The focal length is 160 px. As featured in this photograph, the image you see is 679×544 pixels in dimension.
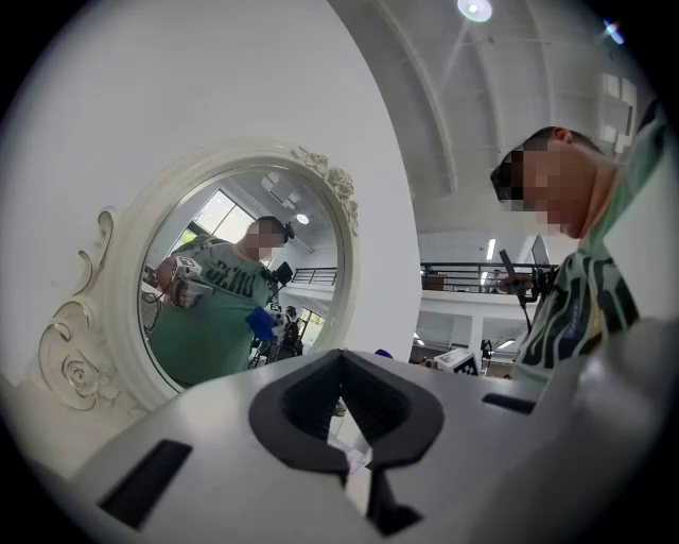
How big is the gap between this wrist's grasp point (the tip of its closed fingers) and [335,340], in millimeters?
350

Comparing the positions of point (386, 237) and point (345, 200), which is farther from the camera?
point (386, 237)

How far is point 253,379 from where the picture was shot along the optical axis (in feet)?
0.215

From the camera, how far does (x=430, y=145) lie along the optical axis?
336.3 centimetres

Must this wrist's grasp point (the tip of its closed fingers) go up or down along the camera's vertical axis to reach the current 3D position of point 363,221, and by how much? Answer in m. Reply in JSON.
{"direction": "up", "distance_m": 0.246}

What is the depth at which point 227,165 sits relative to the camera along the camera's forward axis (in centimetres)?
21.5

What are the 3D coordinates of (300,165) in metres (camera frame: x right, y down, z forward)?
(-0.094, -0.251, 0.332)

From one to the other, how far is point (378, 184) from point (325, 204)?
0.445 metres

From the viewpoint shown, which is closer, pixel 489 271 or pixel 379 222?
pixel 379 222

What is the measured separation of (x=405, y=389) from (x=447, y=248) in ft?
21.142

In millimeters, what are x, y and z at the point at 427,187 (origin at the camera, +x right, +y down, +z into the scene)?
(2654, -2584, 4245)

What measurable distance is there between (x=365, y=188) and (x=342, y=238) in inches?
11.53

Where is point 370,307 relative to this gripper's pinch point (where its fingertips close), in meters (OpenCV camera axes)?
(0.112, 0.090, 0.511)

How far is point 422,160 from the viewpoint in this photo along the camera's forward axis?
373.7 cm

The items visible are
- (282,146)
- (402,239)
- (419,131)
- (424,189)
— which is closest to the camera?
(282,146)

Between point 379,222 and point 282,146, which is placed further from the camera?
point 379,222

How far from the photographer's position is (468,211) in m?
4.100

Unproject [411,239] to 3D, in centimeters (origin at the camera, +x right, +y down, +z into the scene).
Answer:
(59.0, -26.8, 126.3)

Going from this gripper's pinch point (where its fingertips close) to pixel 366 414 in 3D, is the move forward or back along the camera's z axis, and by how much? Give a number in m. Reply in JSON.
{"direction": "back", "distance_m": 0.032}

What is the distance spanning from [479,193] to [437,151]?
178.1cm

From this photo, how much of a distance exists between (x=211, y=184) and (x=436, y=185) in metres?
5.522

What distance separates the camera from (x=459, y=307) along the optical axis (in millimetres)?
3058

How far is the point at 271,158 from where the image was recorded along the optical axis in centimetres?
27.8

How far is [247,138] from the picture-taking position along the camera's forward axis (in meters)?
0.229

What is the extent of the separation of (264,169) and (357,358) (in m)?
0.388

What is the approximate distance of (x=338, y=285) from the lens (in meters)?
0.502

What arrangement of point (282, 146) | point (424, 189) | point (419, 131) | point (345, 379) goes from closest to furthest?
point (345, 379), point (282, 146), point (419, 131), point (424, 189)
